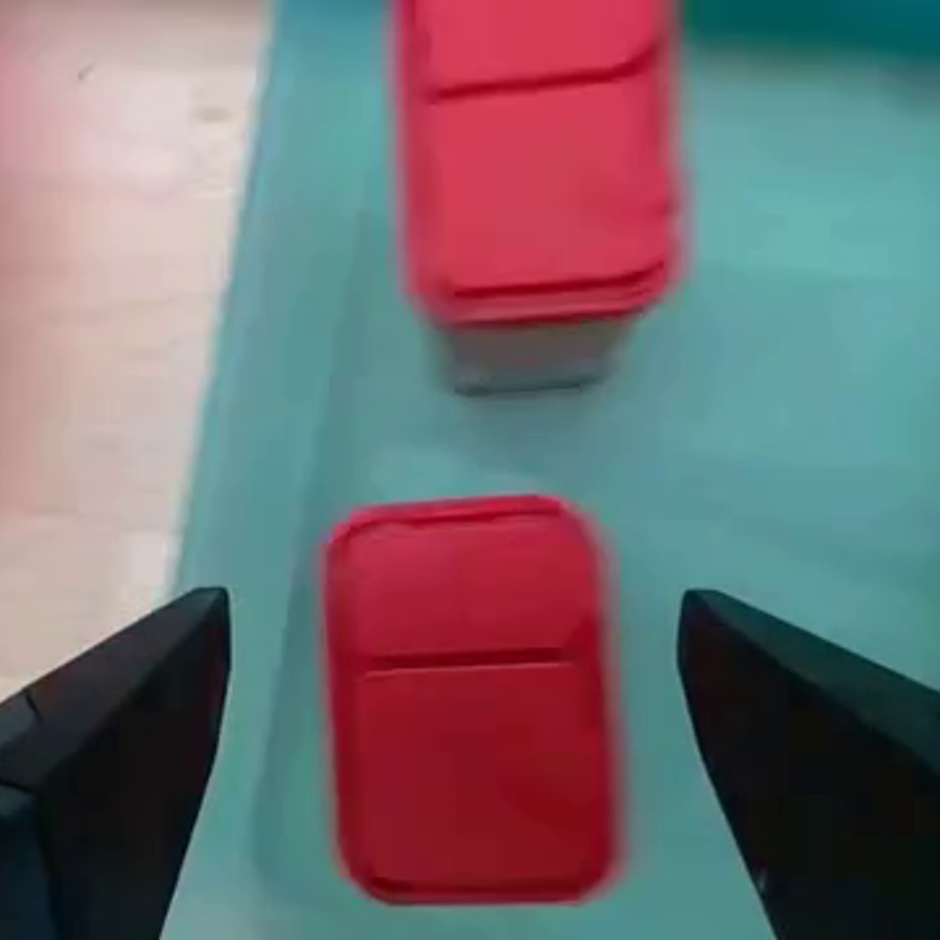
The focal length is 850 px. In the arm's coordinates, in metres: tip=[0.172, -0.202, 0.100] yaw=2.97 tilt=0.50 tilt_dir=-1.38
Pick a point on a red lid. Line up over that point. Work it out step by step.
Red lid: pixel (466, 575)
Going straight down, the gripper lands at: (476, 605)
Error right in the picture: about -0.002 m
Error up in the picture: about 0.005 m
Picture right, in the arm's axes = (cos(yaw), sin(yaw)) = (cos(2.97), sin(2.97)) = (-0.985, 0.171)
Picture up, in the arm's axes = (-sin(yaw), cos(yaw)) = (-0.171, -0.985)
Move = error right * picture right + error up * picture up = -0.002 * (-0.985, 0.171) + 0.005 * (-0.171, -0.985) = (0.001, -0.005) m
New position = tip + move = (0.172, -0.202) + (0.001, -0.005) = (0.173, -0.207) m
Distance to move = sqrt(0.001^2 + (-0.005)^2) = 0.005 m
Lined up already (within 0.02 m)? 0.005 < 0.02, so yes
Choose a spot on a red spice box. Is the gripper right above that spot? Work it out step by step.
Red spice box: pixel (536, 77)
Going straight down, the gripper lands at: (476, 605)
Error right in the picture: about 0.011 m
Error up in the picture: about 0.089 m
Picture right, in the arm's axes = (cos(yaw), sin(yaw)) = (cos(2.97), sin(2.97)) = (-0.985, 0.171)
Picture up, in the arm's axes = (-sin(yaw), cos(yaw)) = (-0.171, -0.985)
Move = error right * picture right + error up * picture up = 0.011 * (-0.985, 0.171) + 0.089 * (-0.171, -0.985) = (-0.026, -0.086) m
New position = tip + move = (0.172, -0.202) + (-0.026, -0.086) = (0.146, -0.288) m
Distance to move = sqrt((-0.026)^2 + (-0.086)^2) = 0.090 m
Lined up (within 0.02 m)? 0.090 >= 0.02, so no
